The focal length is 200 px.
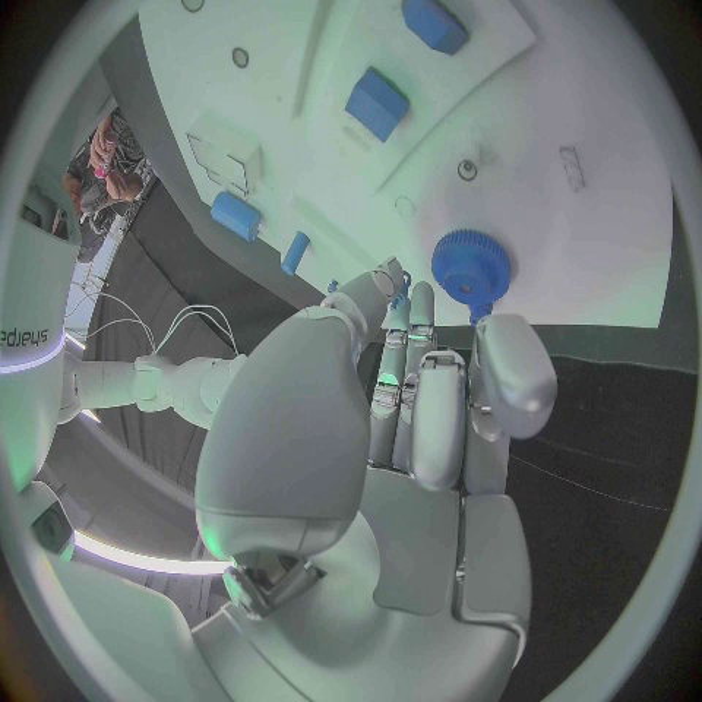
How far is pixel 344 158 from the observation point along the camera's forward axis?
10.7cm

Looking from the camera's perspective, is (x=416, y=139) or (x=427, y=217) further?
(x=427, y=217)

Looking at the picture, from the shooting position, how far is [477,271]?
4.56 inches

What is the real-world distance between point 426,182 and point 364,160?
3.9 cm

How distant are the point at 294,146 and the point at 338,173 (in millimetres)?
37

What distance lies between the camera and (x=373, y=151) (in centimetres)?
9.4

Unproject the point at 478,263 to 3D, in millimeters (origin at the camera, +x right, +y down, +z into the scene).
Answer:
(84, -48, 114)

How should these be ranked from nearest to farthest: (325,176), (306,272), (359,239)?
(325,176), (359,239), (306,272)

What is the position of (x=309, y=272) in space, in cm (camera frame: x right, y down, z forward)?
(-6.9, -9.8, 29.1)

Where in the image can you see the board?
(600,220)

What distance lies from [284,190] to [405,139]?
133 millimetres

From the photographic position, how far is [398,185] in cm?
11.0

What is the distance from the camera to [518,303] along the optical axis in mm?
131

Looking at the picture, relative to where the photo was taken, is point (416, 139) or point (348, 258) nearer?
point (416, 139)

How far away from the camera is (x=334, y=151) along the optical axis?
10.4 cm

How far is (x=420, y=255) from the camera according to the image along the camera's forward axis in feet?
0.52

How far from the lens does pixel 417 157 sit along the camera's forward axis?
0.09 meters

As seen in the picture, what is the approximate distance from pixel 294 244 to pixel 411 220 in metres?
0.13
